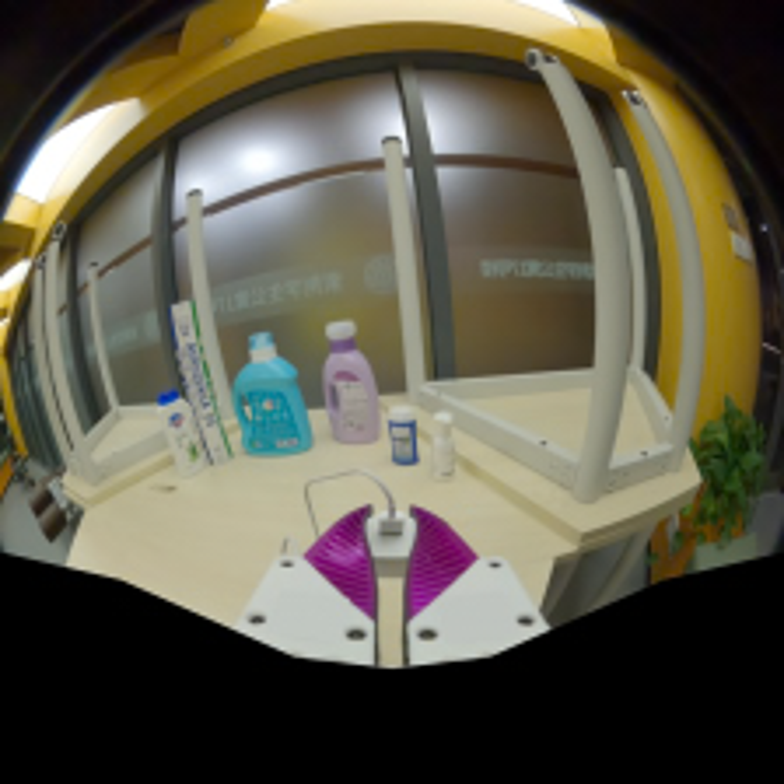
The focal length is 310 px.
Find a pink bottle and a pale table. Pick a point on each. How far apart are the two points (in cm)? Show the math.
Pink bottle: pixel (351, 383), depth ≈ 64.7 cm
Pale table: pixel (526, 484), depth ≈ 44.8 cm
Offset in the image plane ≈ 34.8 cm
Depth offset = 64.7 − 44.8 = 19.9 cm
Distance = √(offset in the image plane² + depth offset²) = √(34.8² + 19.9²) = 40.1 cm
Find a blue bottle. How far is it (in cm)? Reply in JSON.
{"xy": [267, 404], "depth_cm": 63.6}
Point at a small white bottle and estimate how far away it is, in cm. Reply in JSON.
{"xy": [442, 456], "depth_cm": 51.4}
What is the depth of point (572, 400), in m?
0.737
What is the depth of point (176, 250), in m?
0.861
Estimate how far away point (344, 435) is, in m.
0.694
